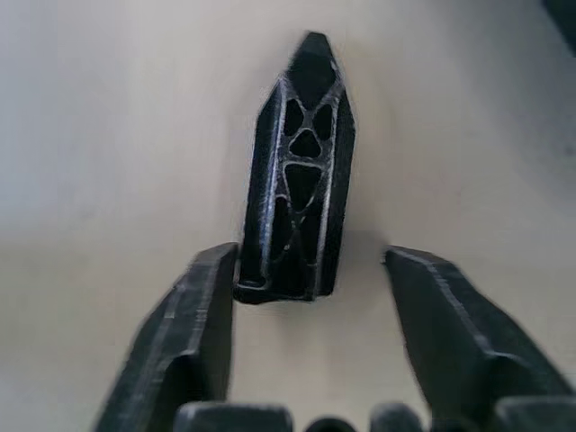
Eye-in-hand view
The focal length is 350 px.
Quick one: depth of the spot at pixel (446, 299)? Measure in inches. 2.7
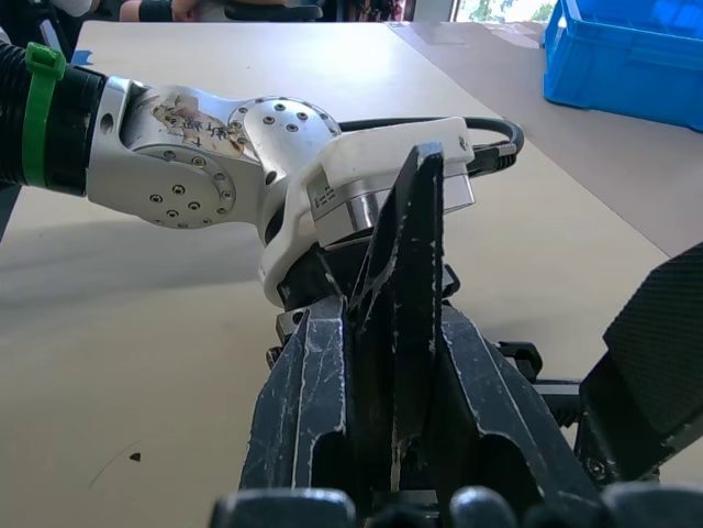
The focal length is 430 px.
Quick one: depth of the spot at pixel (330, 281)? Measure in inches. 6.2
